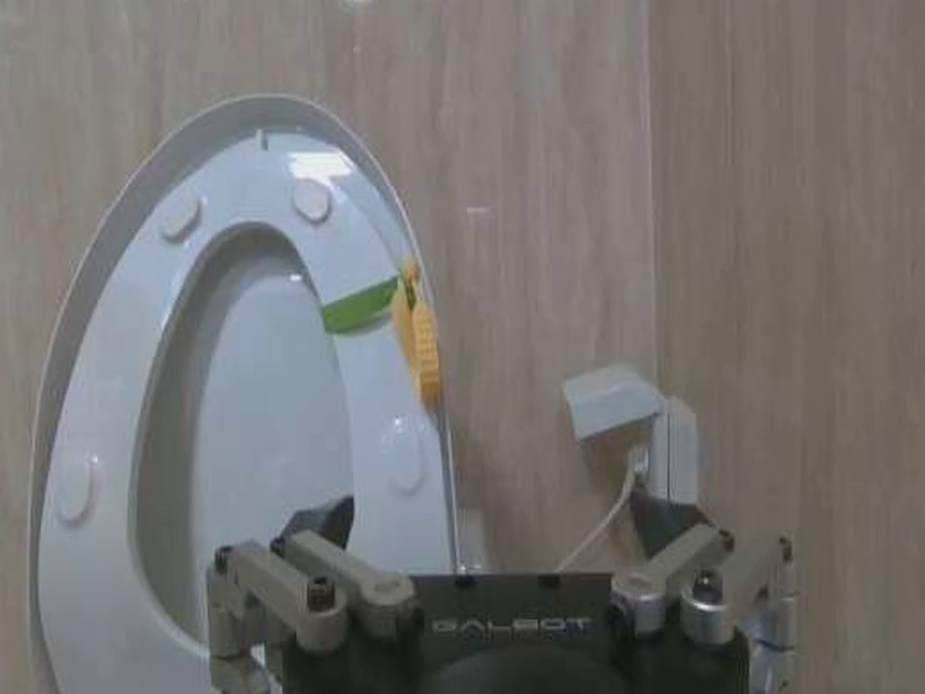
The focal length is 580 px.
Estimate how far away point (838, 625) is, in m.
0.439
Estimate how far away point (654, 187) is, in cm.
82.5
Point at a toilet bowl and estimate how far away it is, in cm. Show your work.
Location: (231, 386)
Opposite edges: (38, 418), (448, 439)
Size in pixels = sqrt((448 - 38)^2 + (439 - 418)^2) = 411 px
Actual size: about 37.9 cm
Distance from the camera = focal length * actual size / size in pixels = 580 * 37.9 / 411 = 53.5 cm
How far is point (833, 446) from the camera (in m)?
0.439
